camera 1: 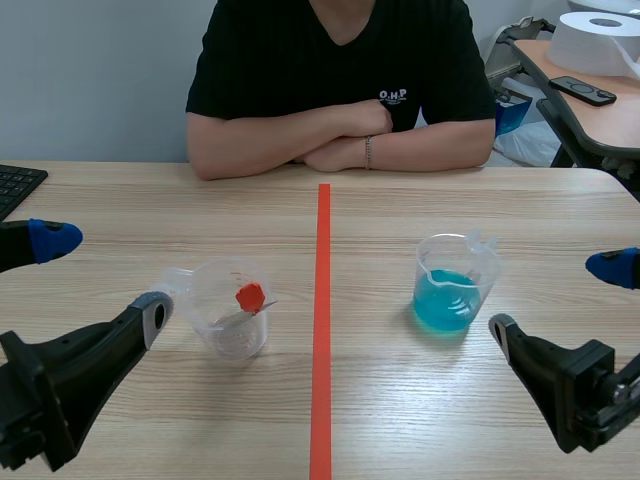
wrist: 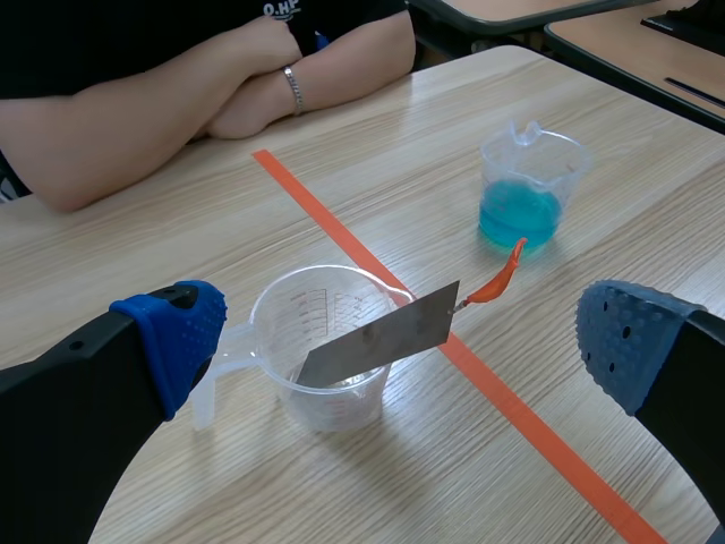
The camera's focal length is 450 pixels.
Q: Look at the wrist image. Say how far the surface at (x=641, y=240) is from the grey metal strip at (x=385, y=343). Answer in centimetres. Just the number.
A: 36
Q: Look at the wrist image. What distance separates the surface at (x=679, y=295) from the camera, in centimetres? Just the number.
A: 41
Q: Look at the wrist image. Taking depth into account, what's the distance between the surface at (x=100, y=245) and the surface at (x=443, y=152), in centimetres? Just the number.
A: 39
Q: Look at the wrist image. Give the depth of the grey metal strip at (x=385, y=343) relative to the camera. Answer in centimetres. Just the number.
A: 24
